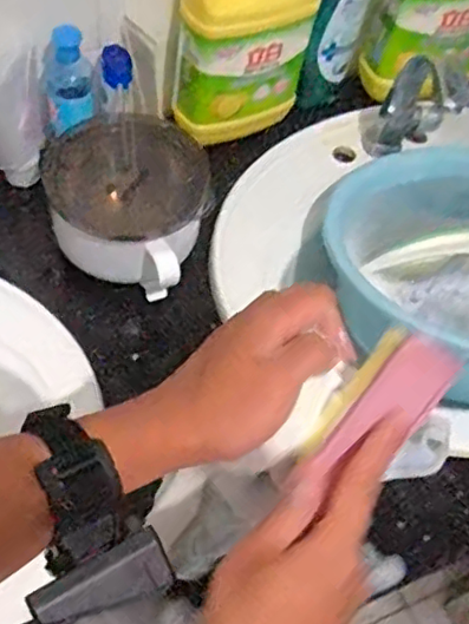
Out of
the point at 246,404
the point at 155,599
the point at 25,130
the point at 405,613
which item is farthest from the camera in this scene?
the point at 405,613

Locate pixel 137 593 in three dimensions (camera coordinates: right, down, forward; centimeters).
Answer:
(-4.6, 13.6, 32.2)

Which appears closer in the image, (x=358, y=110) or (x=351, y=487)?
(x=351, y=487)

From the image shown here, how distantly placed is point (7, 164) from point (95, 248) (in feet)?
0.539

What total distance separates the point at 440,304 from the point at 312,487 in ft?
1.403

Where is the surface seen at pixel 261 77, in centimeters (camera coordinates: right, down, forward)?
(2.7, -24.9, 77.0)

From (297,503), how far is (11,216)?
1.749ft

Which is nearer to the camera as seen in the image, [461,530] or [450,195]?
[461,530]

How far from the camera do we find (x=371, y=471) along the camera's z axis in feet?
1.147

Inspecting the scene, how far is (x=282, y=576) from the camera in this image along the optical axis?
324 mm

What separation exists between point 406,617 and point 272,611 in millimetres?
1094

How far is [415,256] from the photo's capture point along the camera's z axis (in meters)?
0.716

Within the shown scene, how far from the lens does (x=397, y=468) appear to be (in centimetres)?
39.2

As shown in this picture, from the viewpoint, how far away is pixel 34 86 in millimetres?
698

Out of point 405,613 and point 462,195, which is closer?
point 462,195

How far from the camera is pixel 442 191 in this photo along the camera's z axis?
0.798 meters

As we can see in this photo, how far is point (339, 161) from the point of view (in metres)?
0.843

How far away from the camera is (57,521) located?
313mm

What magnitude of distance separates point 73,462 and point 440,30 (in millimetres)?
714

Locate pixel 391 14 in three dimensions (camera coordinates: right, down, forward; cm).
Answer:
(17.0, -32.6, 81.9)

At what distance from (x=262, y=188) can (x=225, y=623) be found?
0.553 meters

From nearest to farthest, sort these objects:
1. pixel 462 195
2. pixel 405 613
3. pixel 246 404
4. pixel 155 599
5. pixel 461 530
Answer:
pixel 246 404, pixel 155 599, pixel 461 530, pixel 462 195, pixel 405 613

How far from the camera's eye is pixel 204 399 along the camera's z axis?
35.1 cm
